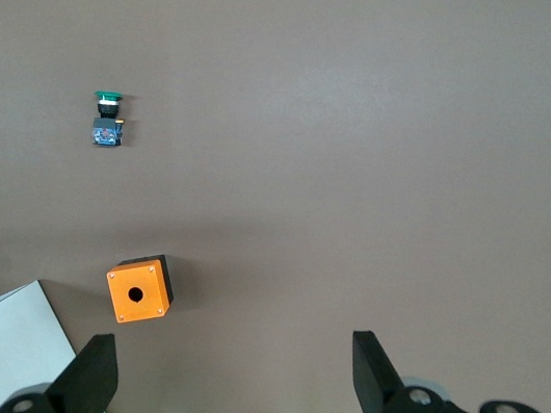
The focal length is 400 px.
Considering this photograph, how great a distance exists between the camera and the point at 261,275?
2.119ft

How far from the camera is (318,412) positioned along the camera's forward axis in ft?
2.245

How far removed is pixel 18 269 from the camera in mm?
634

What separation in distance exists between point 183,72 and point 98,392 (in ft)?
1.771

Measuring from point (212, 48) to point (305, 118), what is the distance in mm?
174

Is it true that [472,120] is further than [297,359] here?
No

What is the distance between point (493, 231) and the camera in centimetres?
64.4

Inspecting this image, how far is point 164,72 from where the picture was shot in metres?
0.596

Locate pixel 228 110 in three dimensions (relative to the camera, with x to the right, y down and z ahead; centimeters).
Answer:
(-7.2, -14.6, 60.7)

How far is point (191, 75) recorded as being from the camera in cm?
59.7

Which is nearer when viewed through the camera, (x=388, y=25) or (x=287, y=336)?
(x=388, y=25)

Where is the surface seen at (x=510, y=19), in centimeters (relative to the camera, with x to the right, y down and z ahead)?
(35.0, -27.9, 59.6)

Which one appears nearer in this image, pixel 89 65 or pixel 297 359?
pixel 89 65

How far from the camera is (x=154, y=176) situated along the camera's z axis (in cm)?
61.9

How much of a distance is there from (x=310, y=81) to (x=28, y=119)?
1.436 feet

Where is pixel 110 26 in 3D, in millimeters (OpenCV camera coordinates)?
(-247, -270, 583)

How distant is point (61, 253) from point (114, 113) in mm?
241

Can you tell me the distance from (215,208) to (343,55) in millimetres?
303

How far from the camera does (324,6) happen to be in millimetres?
587

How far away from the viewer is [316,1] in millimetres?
586

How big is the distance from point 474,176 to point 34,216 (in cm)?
69.3
